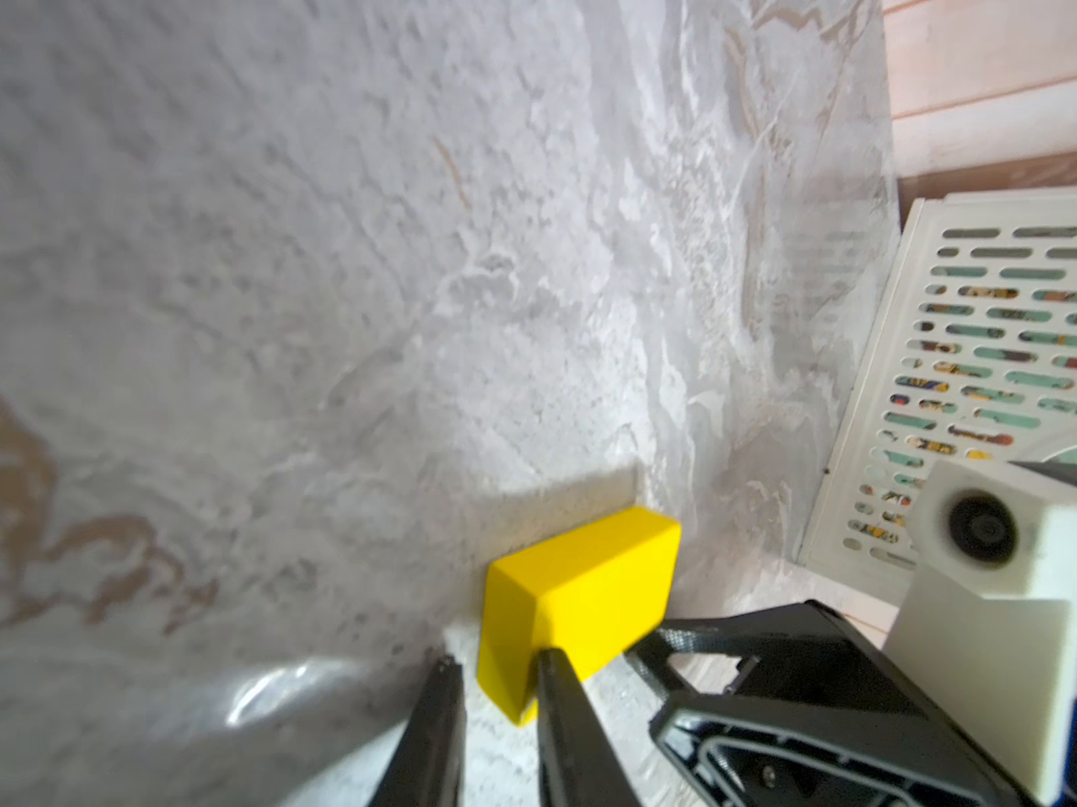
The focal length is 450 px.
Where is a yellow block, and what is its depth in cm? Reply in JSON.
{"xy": [577, 595], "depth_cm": 9.7}
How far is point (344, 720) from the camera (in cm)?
8.1
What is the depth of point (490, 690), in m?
0.099
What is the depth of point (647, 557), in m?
0.118
